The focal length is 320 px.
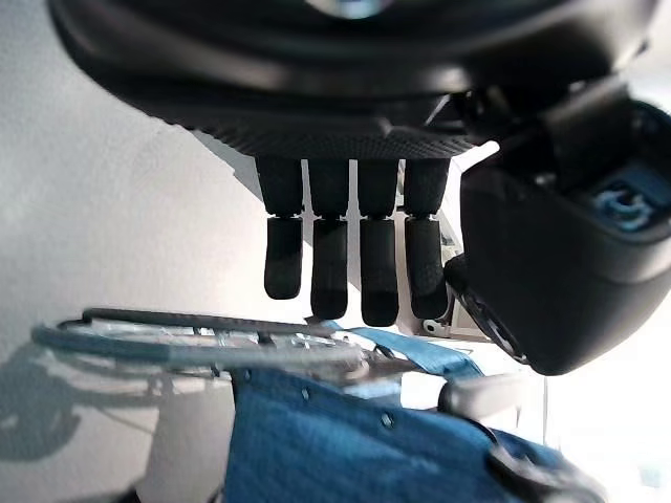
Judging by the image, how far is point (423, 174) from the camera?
4.99 inches

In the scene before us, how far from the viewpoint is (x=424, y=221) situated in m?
0.14

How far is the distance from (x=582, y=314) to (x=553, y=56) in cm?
4.7

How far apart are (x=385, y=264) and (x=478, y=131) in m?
0.09

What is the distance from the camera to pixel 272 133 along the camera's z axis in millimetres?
69

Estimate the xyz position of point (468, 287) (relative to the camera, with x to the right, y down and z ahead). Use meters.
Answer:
(0.035, 0.008, 0.096)

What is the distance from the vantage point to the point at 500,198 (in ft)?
0.21

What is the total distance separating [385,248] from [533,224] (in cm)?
8.7

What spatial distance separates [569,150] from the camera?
0.170ft

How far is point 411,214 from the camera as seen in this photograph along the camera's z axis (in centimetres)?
14.7

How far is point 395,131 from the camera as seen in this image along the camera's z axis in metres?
0.07

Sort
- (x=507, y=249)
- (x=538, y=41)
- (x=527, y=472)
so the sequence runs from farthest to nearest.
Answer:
(x=527, y=472), (x=507, y=249), (x=538, y=41)

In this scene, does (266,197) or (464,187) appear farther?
(266,197)

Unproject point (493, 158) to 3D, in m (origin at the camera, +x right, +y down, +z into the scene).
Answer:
(0.029, -0.021, 0.065)

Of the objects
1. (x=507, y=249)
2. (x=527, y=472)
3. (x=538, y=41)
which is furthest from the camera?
(x=527, y=472)

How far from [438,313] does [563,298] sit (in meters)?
0.07

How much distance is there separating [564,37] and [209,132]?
6.4 centimetres

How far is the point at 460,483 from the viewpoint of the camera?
0.14 metres

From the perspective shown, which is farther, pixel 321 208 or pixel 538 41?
pixel 321 208

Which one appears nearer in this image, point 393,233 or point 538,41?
point 538,41

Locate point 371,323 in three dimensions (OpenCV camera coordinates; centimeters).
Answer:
(0.9, 2.8, 14.4)

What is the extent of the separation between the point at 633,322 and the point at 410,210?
0.311ft

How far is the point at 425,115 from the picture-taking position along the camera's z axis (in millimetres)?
59
